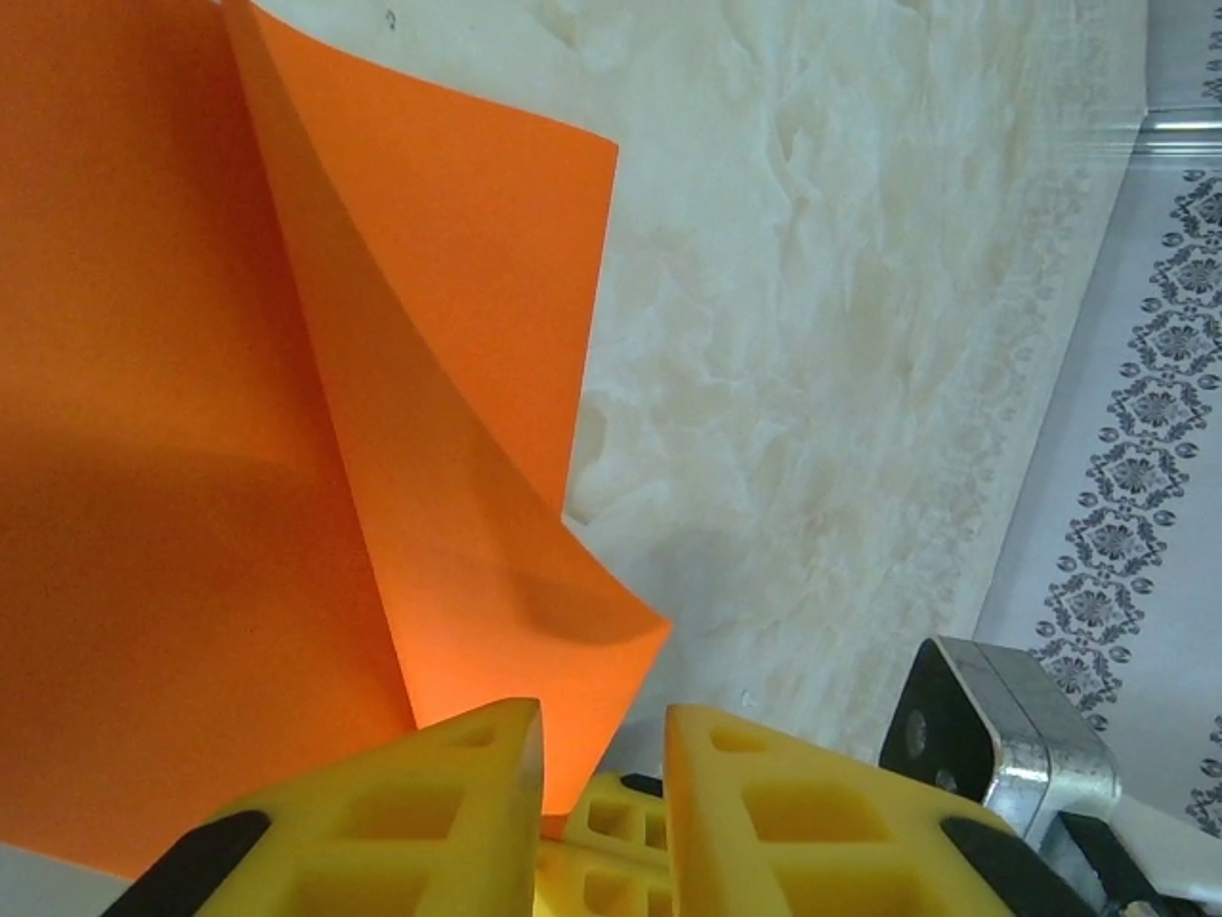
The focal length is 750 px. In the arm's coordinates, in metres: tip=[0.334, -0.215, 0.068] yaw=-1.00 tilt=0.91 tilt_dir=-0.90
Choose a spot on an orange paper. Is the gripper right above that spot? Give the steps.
Orange paper: pixel (252, 549)
Going straight down, the gripper lands at: (358, 602)
Offset right in the image ≈ -0.015 m
Offset up in the image ≈ 0.016 m
Image right, in the arm's axes = (cos(yaw), sin(yaw)) = (cos(-1.00), sin(-1.00)) = (0.540, -0.841)
Image up, in the arm's axes = (-sin(yaw), cos(yaw)) = (0.841, 0.540)
Move = offset right × image right + offset up × image up = -0.015 × (0.540, -0.841) + 0.016 × (0.841, 0.540) = (0.005, 0.021) m
New position = tip + move = (0.334, -0.215) + (0.005, 0.021) = (0.339, -0.194) m
Length of the move = √(0.005² + 0.021²) = 0.022 m
Lined up (within 0.02 m)? 0.022 ≥ 0.02, so no
